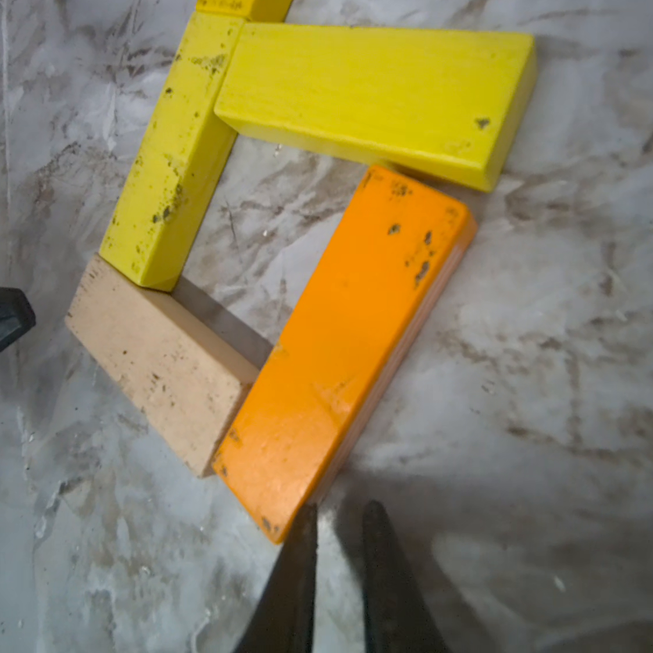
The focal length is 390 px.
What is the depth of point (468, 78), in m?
0.087
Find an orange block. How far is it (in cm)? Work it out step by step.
Position in the image: (348, 344)
Edges: (248, 511), (429, 188)
Size in pixels = √((429 - 248)² + (511 - 188)²) = 370 px
Actual size ≈ 8.5 cm
Depth = focal length · actual size / size in pixels = 390 · 8.5 / 370 = 9.0 cm
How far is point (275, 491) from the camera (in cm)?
9.5
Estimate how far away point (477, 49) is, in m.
0.087
